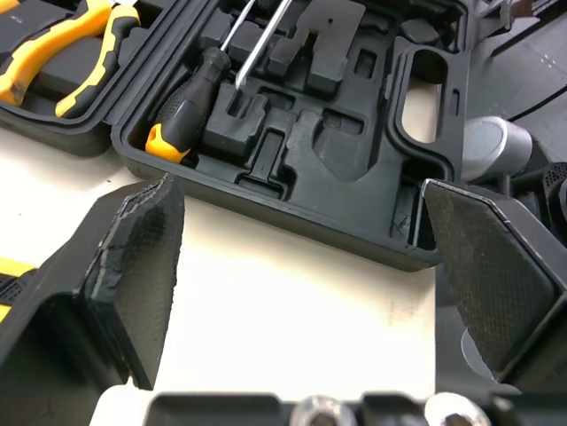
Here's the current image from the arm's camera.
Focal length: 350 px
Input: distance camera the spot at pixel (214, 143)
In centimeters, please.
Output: 20.1cm
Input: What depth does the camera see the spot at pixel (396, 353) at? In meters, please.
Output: 0.177m
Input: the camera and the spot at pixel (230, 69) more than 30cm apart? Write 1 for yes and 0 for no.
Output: 0
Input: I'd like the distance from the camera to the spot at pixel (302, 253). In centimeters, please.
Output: 19.8cm
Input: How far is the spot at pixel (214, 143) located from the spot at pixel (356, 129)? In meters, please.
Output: 0.098m
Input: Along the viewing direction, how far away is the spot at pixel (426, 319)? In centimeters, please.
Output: 18.7cm
